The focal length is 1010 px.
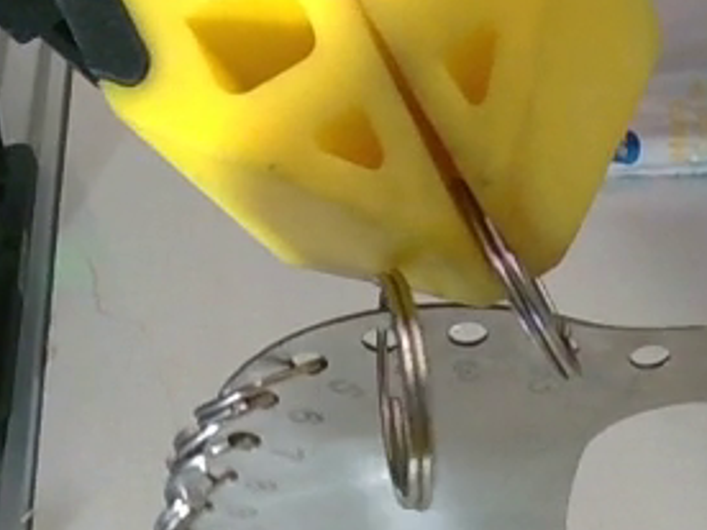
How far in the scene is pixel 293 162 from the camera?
8.9cm

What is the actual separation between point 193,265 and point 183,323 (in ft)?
0.124

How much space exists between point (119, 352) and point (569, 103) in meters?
0.338

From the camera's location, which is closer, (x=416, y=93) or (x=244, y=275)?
(x=416, y=93)

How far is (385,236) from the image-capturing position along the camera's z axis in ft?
0.291

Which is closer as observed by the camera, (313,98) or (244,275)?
(313,98)

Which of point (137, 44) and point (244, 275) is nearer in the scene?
point (137, 44)

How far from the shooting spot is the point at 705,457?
0.329 metres

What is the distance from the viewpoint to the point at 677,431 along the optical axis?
0.339 metres

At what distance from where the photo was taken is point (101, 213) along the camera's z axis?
1.581 ft

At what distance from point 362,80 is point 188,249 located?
0.371m

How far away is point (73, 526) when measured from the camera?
0.340 metres

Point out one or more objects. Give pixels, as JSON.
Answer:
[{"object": "keyring", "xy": [408, 428]}]

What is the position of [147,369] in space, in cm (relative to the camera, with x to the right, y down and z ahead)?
(-8.2, 4.2, 39.4)

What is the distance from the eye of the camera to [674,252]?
40.8cm

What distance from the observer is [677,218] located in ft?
1.388

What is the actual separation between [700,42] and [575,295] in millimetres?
205

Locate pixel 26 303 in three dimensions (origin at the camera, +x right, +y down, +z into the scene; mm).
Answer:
(-144, 17, 438)
